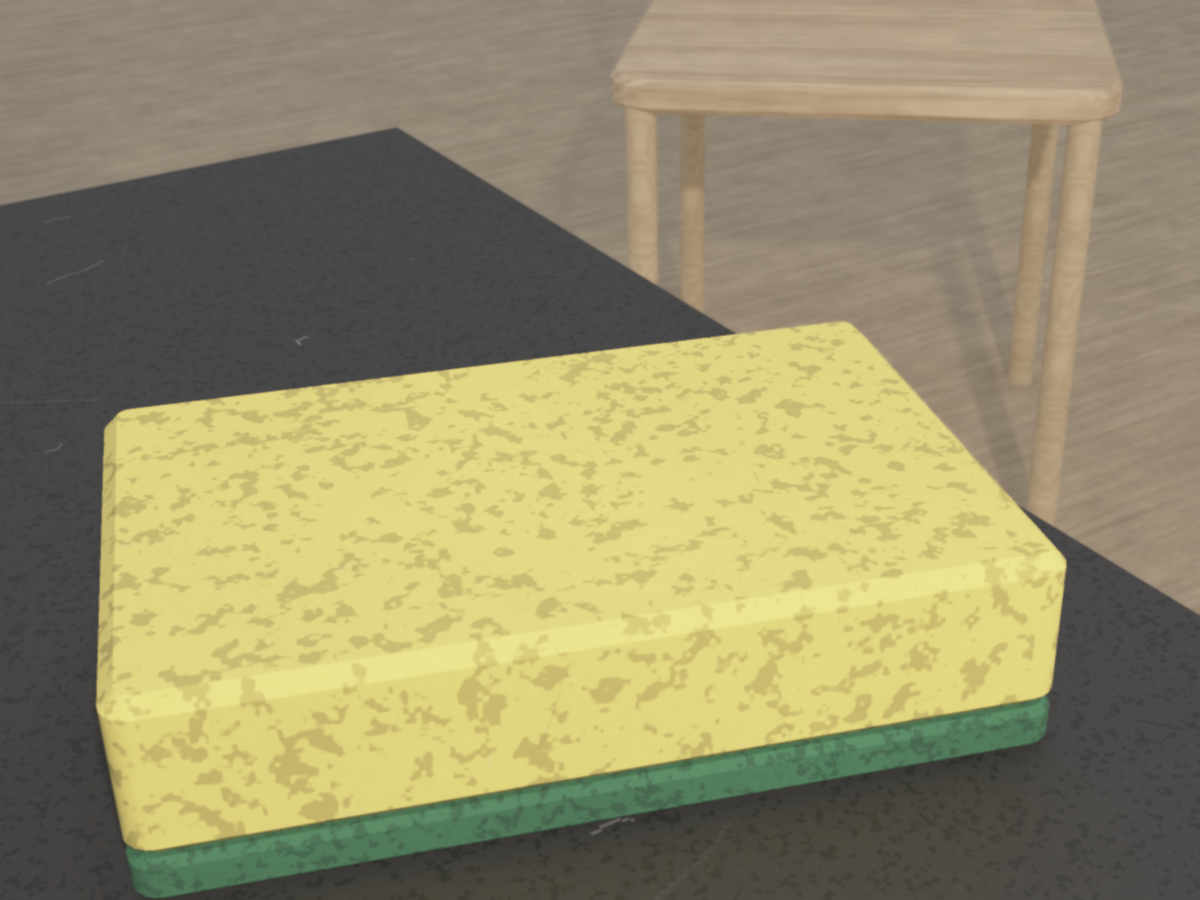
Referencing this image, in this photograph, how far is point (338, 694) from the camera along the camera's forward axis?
189mm

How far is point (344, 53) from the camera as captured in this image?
3289 mm

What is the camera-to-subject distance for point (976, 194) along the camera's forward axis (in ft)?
8.321

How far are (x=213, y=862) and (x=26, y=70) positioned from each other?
3.301 metres

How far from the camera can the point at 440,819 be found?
0.200m

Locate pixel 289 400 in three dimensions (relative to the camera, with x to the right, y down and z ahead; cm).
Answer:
(-4.4, -0.7, 24.6)

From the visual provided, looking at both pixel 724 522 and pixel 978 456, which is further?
pixel 978 456

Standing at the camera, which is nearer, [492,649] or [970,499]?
[492,649]

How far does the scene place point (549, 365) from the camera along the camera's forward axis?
0.834 feet

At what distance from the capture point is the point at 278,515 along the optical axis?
0.714 ft

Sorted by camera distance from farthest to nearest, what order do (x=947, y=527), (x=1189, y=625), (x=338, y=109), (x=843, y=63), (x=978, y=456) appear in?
1. (x=338, y=109)
2. (x=978, y=456)
3. (x=843, y=63)
4. (x=1189, y=625)
5. (x=947, y=527)

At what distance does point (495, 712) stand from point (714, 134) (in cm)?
267.7

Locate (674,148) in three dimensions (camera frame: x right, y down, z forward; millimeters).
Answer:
(119, -480, 2752)

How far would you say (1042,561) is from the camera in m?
0.205

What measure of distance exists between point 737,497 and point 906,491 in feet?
0.070

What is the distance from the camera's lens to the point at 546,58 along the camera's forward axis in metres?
3.226

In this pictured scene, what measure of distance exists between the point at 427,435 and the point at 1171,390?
1856mm
